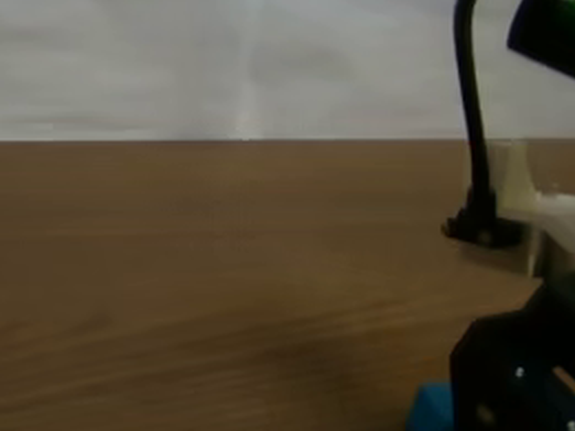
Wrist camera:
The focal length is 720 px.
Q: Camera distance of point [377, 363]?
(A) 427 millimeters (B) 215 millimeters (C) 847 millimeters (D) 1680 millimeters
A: A
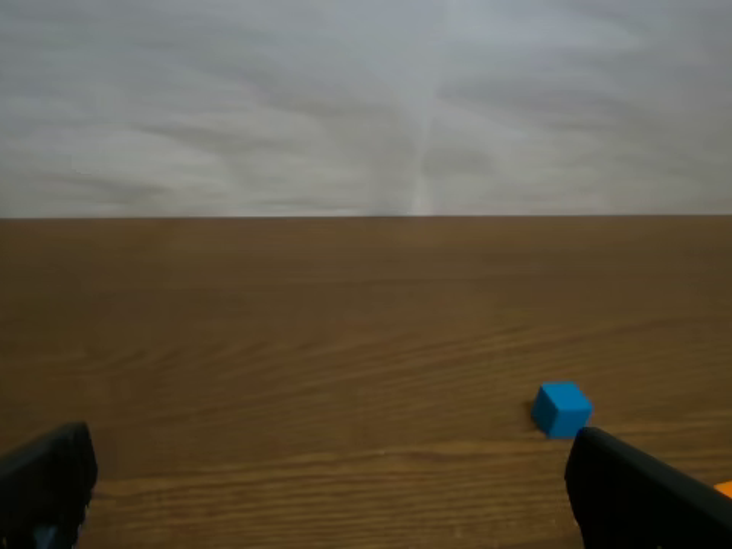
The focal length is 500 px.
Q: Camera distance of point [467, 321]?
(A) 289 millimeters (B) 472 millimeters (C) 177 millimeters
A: B
